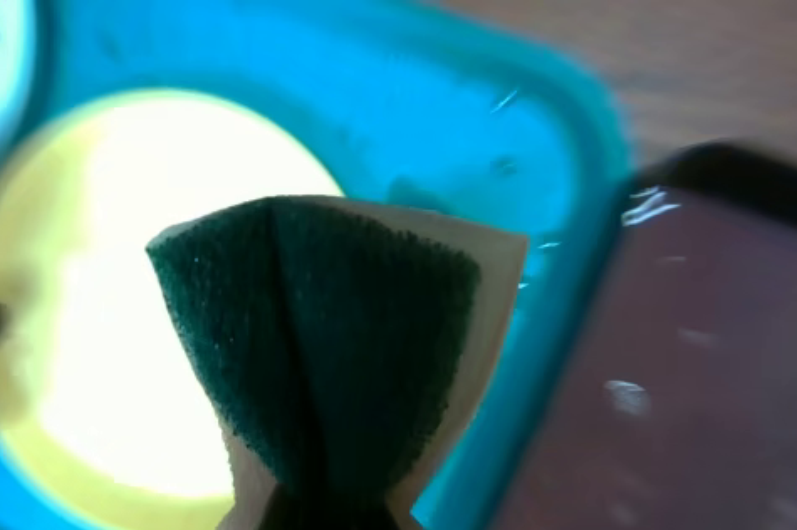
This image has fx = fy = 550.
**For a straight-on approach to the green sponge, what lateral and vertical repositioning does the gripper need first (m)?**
Left: 0.000 m and up: 0.037 m

